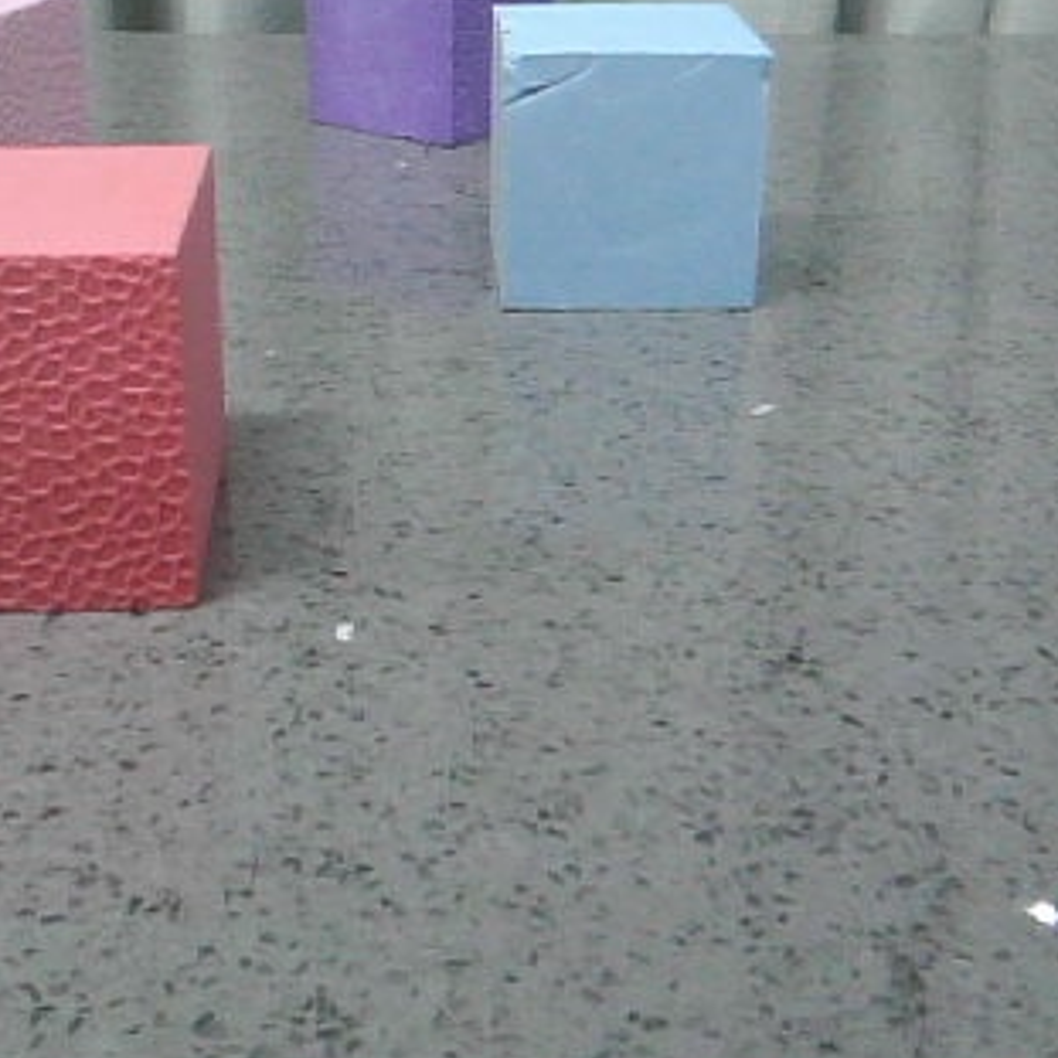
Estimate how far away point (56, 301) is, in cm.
24.6
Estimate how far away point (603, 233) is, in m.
0.384
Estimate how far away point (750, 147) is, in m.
0.375
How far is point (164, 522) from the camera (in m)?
0.261
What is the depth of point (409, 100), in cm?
53.1
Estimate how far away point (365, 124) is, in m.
0.544
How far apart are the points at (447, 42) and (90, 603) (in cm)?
30.1
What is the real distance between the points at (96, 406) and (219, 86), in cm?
49.6
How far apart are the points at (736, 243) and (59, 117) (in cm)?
18.7
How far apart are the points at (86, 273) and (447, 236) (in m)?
0.306
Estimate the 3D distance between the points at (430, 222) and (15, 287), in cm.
30.7
